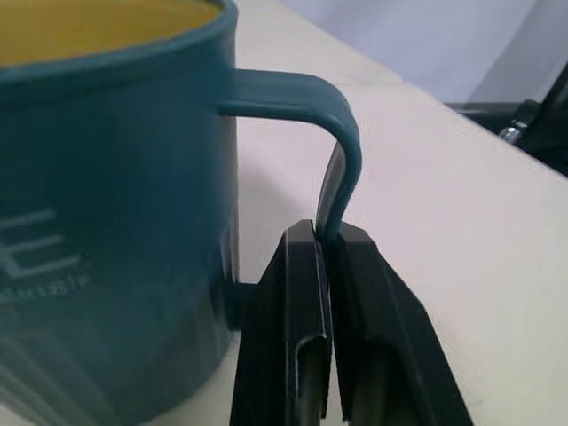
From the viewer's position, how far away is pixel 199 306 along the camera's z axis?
0.083 meters

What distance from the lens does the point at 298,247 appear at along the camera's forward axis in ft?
0.246

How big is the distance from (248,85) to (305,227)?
34 millimetres

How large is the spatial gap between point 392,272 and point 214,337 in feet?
0.182

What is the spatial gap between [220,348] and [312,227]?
5.0 cm

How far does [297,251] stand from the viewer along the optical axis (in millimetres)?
74

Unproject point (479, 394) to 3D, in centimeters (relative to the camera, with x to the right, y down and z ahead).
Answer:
(6.8, 6.1, 11.7)

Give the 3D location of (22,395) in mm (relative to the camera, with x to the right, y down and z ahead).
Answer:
(-61, 43, 82)

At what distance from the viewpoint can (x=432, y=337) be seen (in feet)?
0.198

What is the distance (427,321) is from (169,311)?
5.3cm

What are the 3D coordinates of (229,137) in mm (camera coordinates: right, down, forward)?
(-10, -15, 71)

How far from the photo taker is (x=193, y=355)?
0.305 ft

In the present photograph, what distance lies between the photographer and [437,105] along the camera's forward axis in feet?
1.009

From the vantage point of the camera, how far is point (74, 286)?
0.064 metres

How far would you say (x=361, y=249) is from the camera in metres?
0.072

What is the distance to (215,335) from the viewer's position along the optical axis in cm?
9.8

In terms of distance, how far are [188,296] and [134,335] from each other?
0.56 inches
